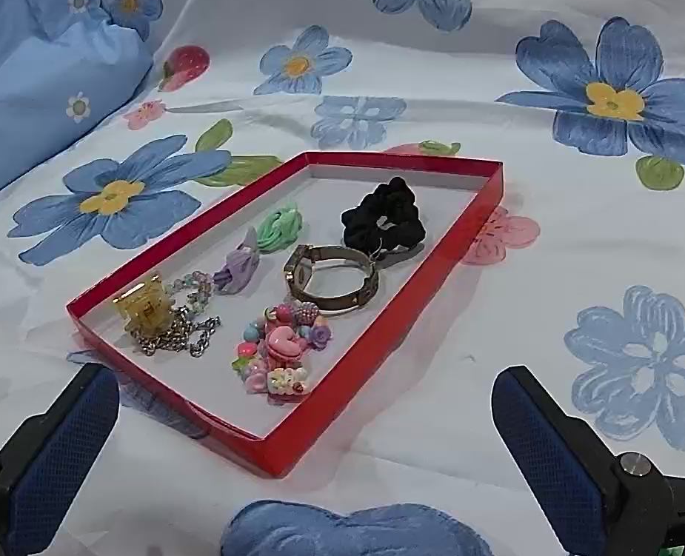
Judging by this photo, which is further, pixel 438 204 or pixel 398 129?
pixel 398 129

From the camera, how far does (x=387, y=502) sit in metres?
0.164

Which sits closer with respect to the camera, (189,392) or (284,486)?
(284,486)

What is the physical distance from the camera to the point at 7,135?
54.4 centimetres

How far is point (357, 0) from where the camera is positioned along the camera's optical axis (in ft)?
1.762

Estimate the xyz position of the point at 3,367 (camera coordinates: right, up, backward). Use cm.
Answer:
(-20.1, -6.0, -21.5)

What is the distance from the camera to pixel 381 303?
27.5cm

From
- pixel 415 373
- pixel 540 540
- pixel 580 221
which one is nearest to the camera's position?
pixel 540 540

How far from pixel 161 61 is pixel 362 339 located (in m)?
0.744

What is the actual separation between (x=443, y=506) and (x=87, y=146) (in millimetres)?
690

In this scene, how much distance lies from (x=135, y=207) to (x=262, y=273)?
8.47 inches

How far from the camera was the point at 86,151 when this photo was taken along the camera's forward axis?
0.602 meters

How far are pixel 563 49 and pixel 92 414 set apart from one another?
59.8cm

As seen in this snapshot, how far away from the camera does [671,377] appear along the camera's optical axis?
7.41 inches

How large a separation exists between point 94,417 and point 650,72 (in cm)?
62.5

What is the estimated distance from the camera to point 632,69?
17.32 inches

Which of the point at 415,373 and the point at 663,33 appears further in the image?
the point at 663,33

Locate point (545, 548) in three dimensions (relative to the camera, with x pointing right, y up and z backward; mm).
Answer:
(73, -96, -129)

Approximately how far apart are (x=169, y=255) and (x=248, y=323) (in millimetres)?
116

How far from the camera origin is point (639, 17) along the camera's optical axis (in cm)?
41.7

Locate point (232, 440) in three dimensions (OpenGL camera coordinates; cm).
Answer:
(-4.4, -6.8, -17.8)

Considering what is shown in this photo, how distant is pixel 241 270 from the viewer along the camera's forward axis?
1.042 ft

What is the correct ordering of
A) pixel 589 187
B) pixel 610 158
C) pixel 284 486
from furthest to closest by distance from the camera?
pixel 610 158
pixel 589 187
pixel 284 486
